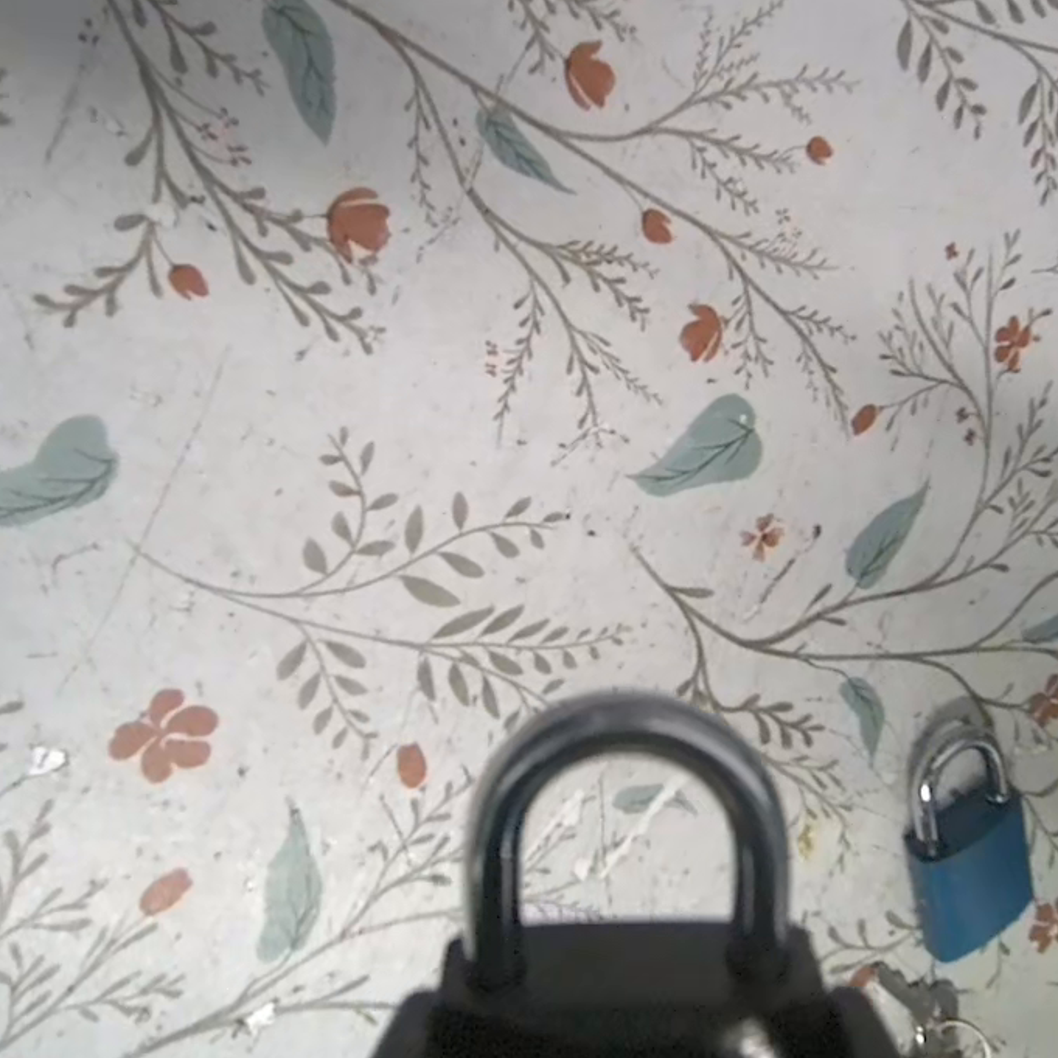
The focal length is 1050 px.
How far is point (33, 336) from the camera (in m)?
0.168
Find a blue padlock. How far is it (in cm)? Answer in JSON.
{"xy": [971, 830], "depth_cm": 29.0}
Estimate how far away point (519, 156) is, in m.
0.200
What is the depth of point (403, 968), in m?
0.223
